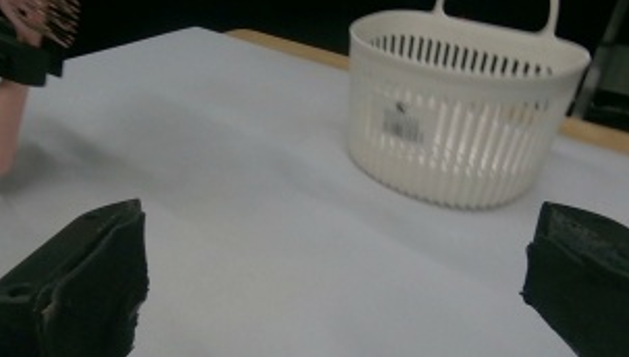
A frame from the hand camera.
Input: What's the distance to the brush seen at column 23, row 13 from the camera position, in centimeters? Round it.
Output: 25 cm
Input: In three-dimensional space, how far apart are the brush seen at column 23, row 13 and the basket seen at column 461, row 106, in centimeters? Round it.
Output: 26 cm
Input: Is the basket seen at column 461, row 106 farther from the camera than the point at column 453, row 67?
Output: nope
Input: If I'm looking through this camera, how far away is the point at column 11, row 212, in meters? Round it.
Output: 0.30 m
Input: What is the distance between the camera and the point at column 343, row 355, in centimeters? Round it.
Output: 22 cm
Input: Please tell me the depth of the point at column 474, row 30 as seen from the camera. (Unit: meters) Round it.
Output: 0.36 m
